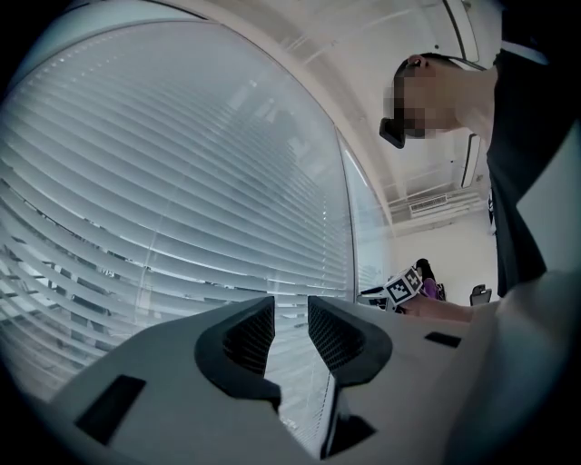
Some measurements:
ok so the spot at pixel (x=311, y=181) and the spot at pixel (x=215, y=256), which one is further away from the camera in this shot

spot at pixel (x=311, y=181)

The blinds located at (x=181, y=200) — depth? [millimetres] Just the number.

151

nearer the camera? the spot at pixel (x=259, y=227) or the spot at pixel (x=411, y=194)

spot at pixel (x=259, y=227)

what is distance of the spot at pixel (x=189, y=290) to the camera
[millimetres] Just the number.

139

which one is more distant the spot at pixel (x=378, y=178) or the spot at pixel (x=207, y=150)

spot at pixel (x=378, y=178)

